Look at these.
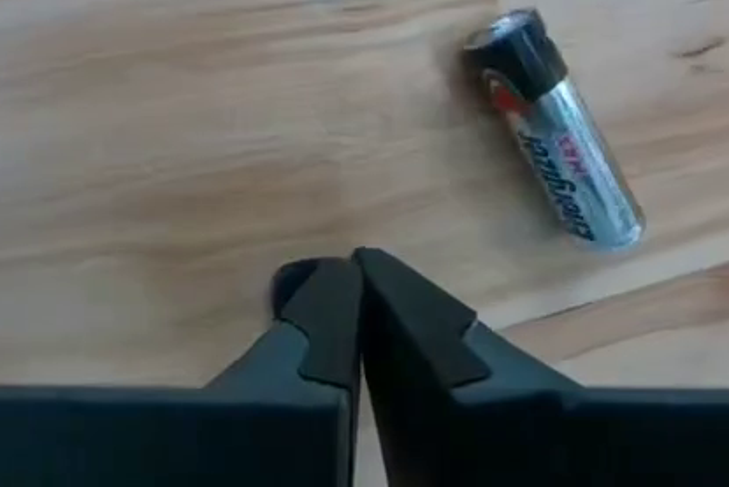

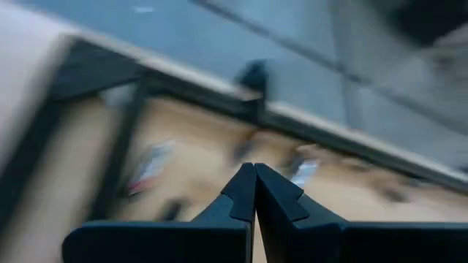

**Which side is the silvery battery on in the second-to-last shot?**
right

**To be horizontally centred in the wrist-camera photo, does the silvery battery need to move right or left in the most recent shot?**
right

